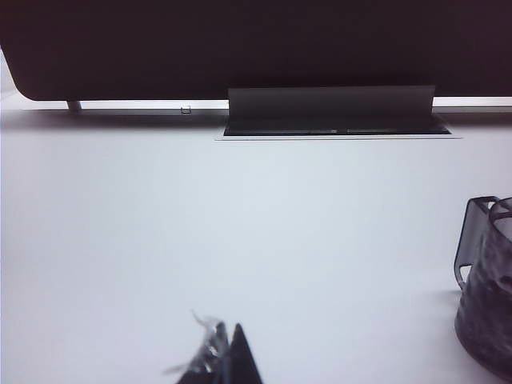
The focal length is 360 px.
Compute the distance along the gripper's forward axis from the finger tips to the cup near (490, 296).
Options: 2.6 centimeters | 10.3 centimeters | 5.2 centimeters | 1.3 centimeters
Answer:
10.3 centimeters
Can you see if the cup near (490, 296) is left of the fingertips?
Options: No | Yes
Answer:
No
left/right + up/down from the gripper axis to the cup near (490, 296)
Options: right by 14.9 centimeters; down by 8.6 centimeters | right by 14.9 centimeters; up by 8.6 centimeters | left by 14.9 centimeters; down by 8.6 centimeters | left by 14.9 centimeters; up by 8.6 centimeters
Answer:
right by 14.9 centimeters; down by 8.6 centimeters
